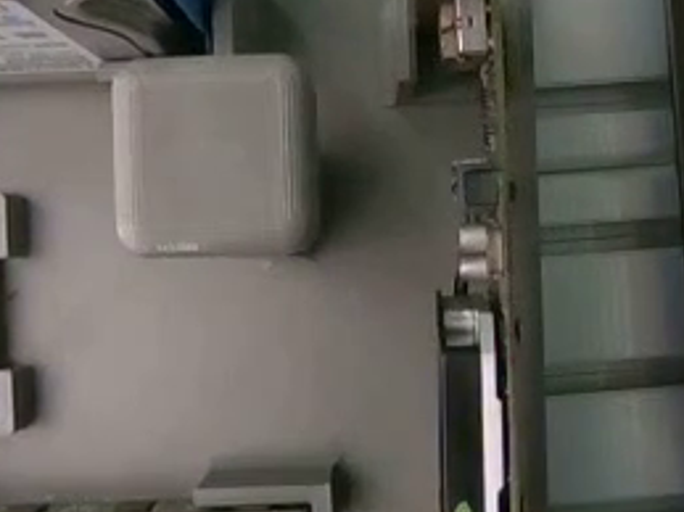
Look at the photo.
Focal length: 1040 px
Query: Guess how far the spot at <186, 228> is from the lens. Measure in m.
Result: 0.152
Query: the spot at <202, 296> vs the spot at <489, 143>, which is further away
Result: spot at <202, 296>
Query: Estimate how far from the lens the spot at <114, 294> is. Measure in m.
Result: 0.294
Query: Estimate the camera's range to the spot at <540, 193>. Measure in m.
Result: 0.295
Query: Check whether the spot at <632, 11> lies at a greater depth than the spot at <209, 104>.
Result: Yes.
